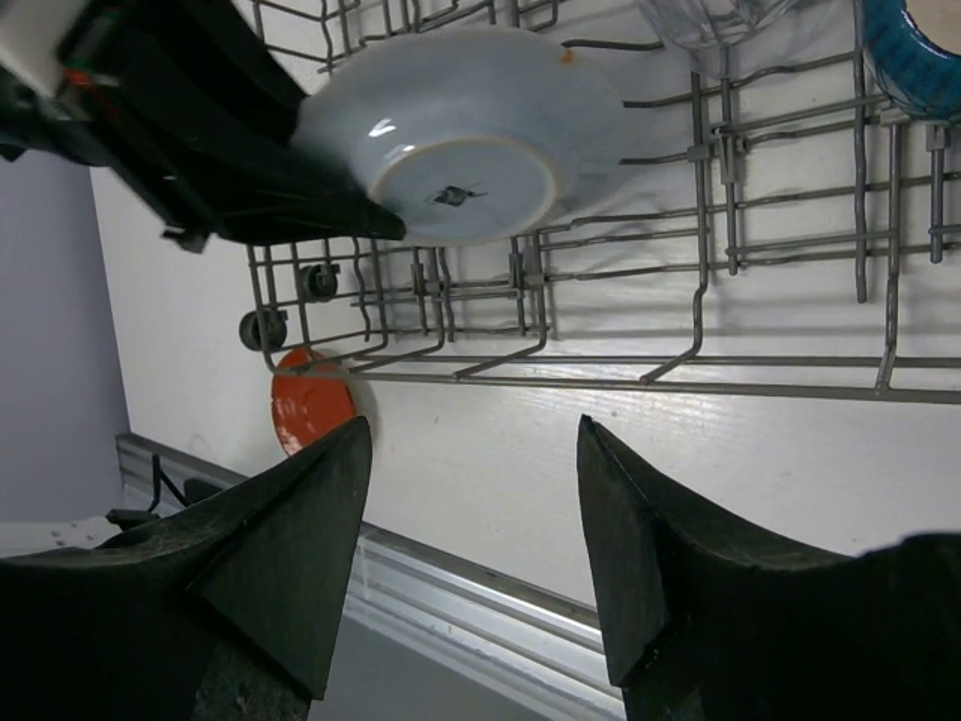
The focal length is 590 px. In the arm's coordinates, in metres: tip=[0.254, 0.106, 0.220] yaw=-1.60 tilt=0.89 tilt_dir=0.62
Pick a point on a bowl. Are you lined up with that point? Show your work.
Bowl: pixel (482, 134)
Going straight down, the gripper lands at: (722, 327)
Offset right in the image ≈ -0.058 m
Offset up in the image ≈ 0.085 m
Image right, in the arm's axes = (cos(yaw), sin(yaw)) = (cos(-1.60), sin(-1.60)) = (-0.029, -1.000)
Image up, in the arm's axes = (-sin(yaw), cos(yaw)) = (1.000, -0.029)
Move = offset right * image right + offset up * image up = -0.058 * (-0.029, -1.000) + 0.085 * (1.000, -0.029) = (0.087, 0.056) m
New position = tip + move = (0.254, 0.106) + (0.087, 0.056) = (0.341, 0.162) m
Distance to move = sqrt(0.087^2 + 0.056^2) = 0.103 m
Lined up (within 0.02 m)? 0.103 >= 0.02, so no
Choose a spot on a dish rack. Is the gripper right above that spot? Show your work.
Dish rack: pixel (385, 311)
Going straight down, the gripper lands at: (722, 327)
Offset right in the image ≈ -0.250 m
Offset up in the image ≈ -0.010 m, after correcting for the viewing angle (in raw pixels, the point is above the landing spot)
Image right, in the arm's axes = (cos(yaw), sin(yaw)) = (cos(-1.60), sin(-1.60)) = (-0.029, -1.000)
Image up, in the arm's axes = (-sin(yaw), cos(yaw)) = (1.000, -0.029)
Move = offset right * image right + offset up * image up = -0.250 * (-0.029, -1.000) + (-0.010) * (1.000, -0.029) = (-0.003, 0.250) m
New position = tip + move = (0.254, 0.106) + (-0.003, 0.250) = (0.251, 0.356) m
Distance to move = sqrt((-0.003)^2 + 0.250^2) = 0.250 m
Lined up (within 0.02 m)? 0.250 >= 0.02, so no
